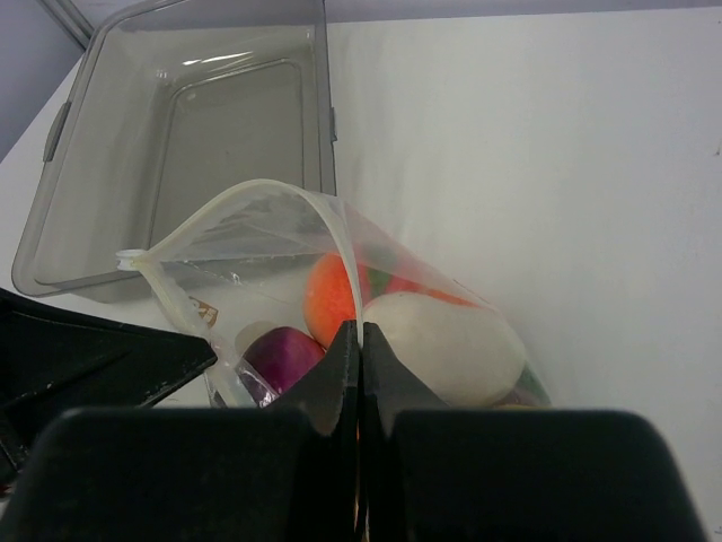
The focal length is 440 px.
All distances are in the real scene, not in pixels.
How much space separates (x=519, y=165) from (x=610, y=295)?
0.504ft

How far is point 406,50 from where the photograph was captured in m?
0.547

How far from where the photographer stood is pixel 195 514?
0.029 meters

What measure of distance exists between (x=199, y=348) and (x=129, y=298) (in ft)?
1.012

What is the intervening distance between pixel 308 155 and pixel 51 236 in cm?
26.9

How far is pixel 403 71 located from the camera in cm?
53.2

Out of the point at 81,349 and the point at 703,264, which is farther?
the point at 703,264

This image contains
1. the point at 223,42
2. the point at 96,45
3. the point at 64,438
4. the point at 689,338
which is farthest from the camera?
the point at 223,42

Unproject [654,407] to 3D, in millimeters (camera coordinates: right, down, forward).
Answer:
(207, 94, 313)

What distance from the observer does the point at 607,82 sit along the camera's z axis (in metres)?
0.456

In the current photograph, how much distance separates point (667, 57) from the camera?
454 mm

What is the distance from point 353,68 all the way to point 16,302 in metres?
0.485

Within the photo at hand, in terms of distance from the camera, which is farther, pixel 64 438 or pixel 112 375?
pixel 112 375

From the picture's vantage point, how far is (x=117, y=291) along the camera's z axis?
0.431 metres

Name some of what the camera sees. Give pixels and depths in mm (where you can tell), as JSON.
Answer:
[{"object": "tub", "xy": [169, 148], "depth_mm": 557}, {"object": "bag", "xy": [249, 242]}, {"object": "radish", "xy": [446, 343]}]

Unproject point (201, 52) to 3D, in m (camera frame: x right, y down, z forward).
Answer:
(-0.227, -0.309, 0.607)

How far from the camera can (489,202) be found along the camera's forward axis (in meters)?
0.421

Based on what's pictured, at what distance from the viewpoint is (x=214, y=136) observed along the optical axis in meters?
0.550
